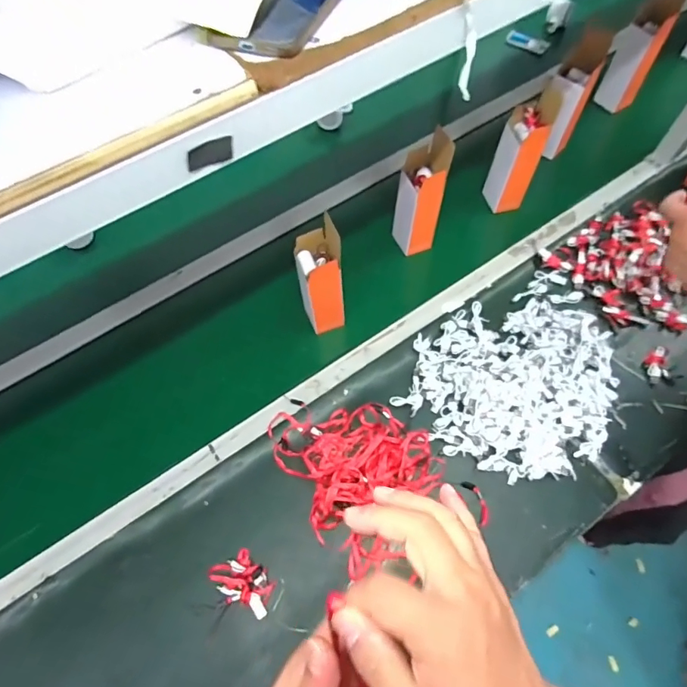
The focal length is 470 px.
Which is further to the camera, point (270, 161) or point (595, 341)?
point (270, 161)

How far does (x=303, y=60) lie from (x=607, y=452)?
698 mm

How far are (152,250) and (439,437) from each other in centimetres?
70.3

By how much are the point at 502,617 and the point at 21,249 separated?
386 mm

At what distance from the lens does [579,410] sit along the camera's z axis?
0.746 meters

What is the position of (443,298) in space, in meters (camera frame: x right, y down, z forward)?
(0.188, -0.084, 0.875)

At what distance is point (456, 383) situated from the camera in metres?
0.776

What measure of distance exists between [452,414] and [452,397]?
34 mm

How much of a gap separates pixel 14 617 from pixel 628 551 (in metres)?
1.537

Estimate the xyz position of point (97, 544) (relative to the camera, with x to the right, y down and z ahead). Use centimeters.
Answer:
(-37.8, 30.8, 71.7)

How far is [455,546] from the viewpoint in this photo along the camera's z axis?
27.2cm

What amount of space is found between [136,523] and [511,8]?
814 mm

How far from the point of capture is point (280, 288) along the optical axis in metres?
0.895

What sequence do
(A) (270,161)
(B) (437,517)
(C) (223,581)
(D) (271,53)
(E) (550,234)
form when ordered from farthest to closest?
(A) (270,161), (E) (550,234), (C) (223,581), (D) (271,53), (B) (437,517)

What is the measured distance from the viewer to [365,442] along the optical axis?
75.5cm

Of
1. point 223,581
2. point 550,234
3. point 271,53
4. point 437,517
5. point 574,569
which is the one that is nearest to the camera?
point 437,517

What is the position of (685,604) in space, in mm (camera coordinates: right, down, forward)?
(968, 741, 1324)

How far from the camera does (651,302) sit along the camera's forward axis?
84.9cm

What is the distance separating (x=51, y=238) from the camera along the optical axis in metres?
0.332

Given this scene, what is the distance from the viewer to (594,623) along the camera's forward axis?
1293 mm

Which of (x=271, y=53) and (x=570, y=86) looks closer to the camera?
(x=271, y=53)

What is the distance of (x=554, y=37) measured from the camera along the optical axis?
4.036ft

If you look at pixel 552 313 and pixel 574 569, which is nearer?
pixel 552 313
